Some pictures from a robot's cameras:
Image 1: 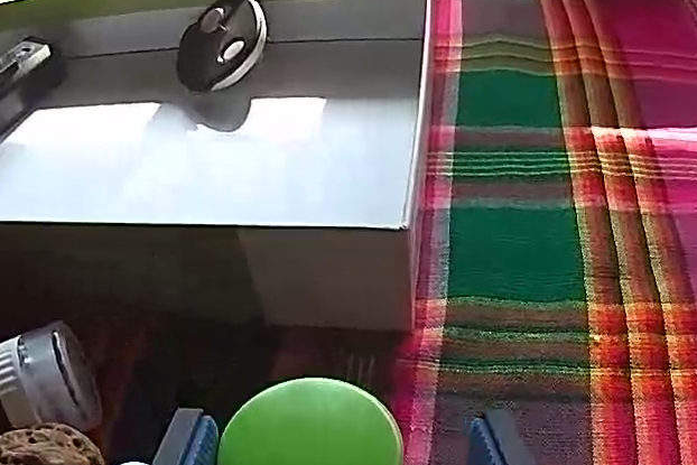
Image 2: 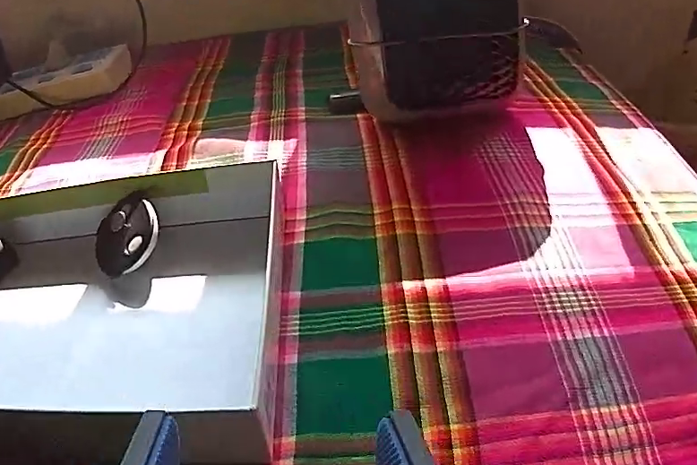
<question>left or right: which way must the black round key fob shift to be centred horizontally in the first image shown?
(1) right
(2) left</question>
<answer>1</answer>
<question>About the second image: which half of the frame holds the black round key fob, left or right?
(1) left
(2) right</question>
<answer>1</answer>
